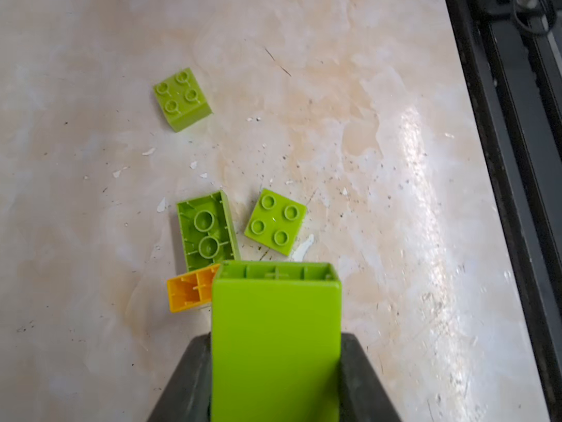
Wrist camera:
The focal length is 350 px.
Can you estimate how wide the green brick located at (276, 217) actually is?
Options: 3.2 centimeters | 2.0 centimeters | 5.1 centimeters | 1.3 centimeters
3.2 centimeters

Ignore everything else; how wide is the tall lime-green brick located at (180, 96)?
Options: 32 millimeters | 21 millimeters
32 millimeters

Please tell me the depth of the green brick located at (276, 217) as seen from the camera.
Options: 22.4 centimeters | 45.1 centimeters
22.4 centimeters

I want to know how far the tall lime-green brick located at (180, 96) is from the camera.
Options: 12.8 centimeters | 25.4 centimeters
25.4 centimeters

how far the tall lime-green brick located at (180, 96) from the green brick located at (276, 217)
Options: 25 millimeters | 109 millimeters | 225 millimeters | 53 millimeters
109 millimeters

